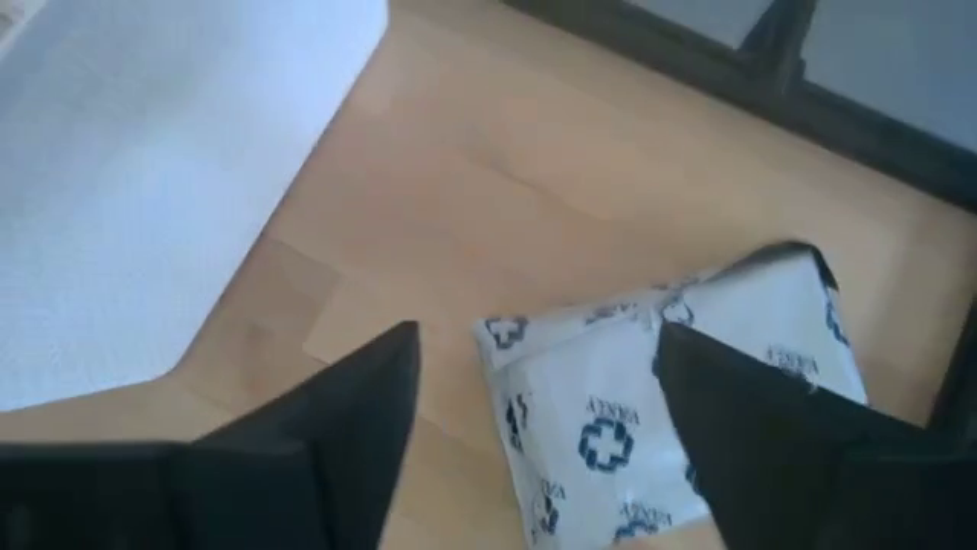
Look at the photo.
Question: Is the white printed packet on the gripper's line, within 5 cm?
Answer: No.

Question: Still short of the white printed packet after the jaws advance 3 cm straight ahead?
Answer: Yes.

